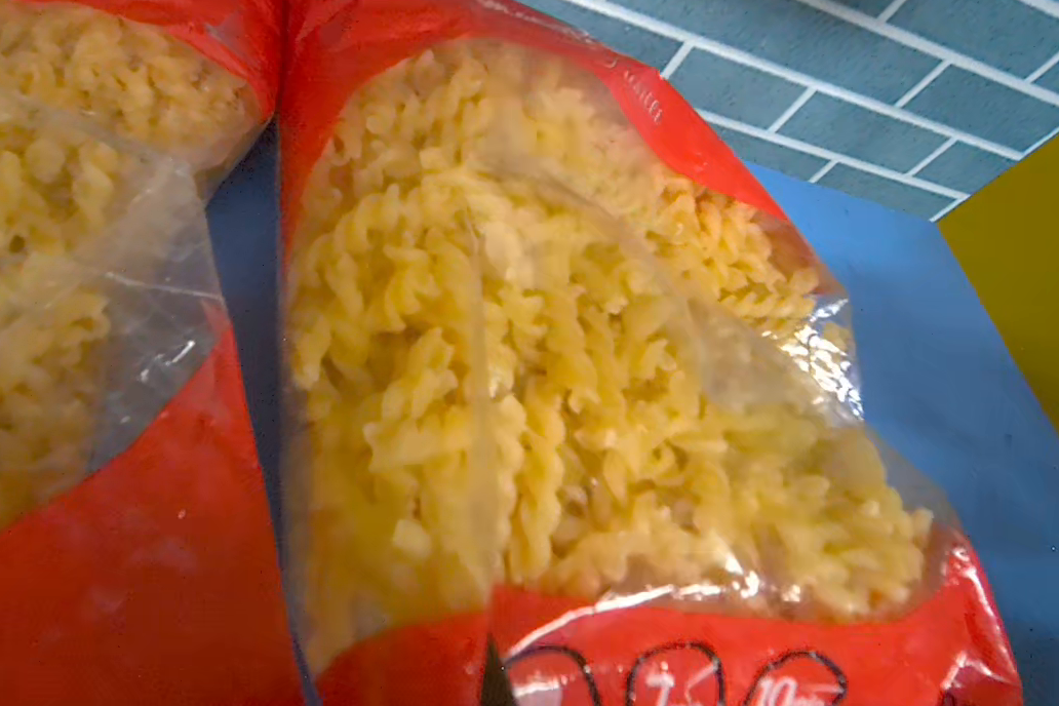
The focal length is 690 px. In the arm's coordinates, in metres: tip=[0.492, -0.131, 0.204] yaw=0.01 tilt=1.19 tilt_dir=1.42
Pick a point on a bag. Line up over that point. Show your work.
Bag: at (588, 469)
Going straight down, the gripper lands at: (422, 656)
Gap right in the picture ≈ 0.026 m
Gap up in the picture ≈ 0.026 m
Picture right, in the arm's axes = (cos(yaw), sin(yaw)) = (cos(0.01), sin(0.01)) = (1.000, 0.010)
Picture up, in the arm's axes = (-sin(yaw), cos(yaw)) = (-0.010, 1.000)
Move = gap right * picture right + gap up * picture up = 0.026 * (1.000, 0.010) + 0.026 * (-0.010, 1.000) = (0.026, 0.026) m
Goal = tip + move = (0.492, -0.131) + (0.026, 0.026) = (0.518, -0.105) m
Length of the move = sqrt(0.026^2 + 0.026^2) = 0.037 m
Already lined up (within 0.02 m)? 0.037 >= 0.02, so no
